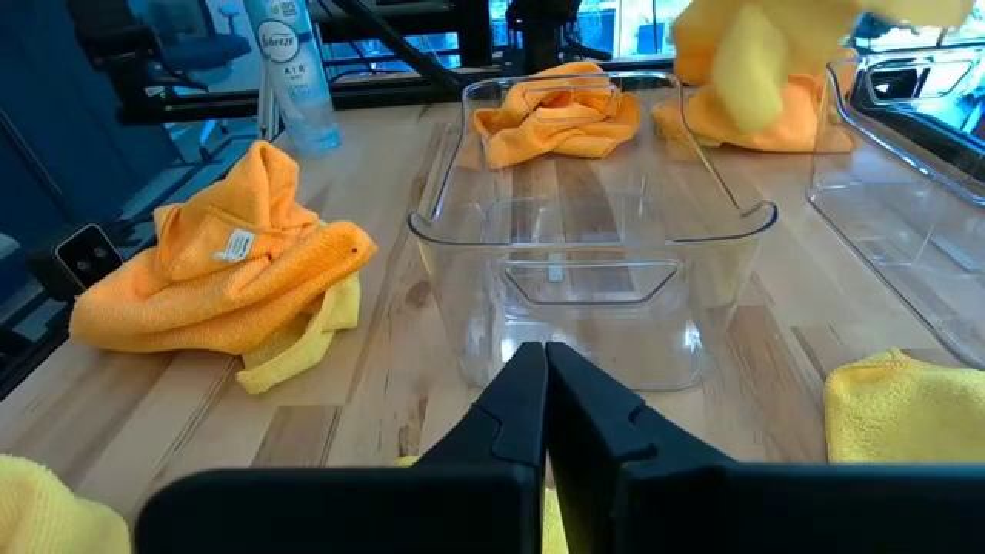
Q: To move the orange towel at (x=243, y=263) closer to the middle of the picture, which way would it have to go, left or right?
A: Right.
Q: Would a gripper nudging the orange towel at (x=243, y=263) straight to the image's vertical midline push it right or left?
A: Right.
